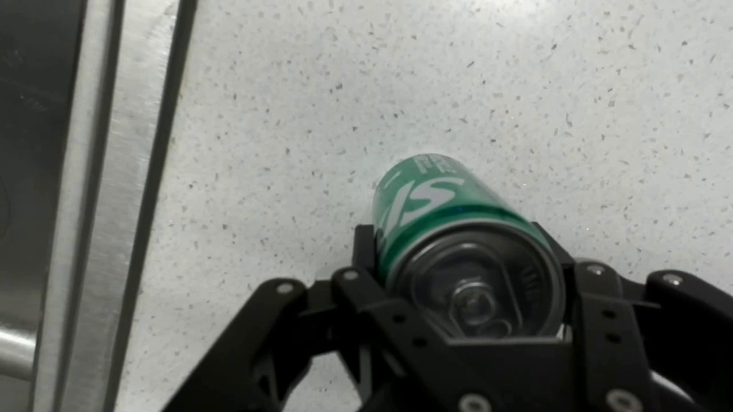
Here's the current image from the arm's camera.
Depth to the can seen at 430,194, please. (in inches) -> 5.9 inches or so.
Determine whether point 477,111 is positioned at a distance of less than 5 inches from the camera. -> Nope
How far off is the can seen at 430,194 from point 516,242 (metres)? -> My estimate is 0.035 metres.
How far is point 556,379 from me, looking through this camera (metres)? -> It's about 0.083 metres away.
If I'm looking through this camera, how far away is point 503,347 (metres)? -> The camera is 0.093 metres from point 503,347.
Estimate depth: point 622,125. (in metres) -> Maybe 0.211 metres.
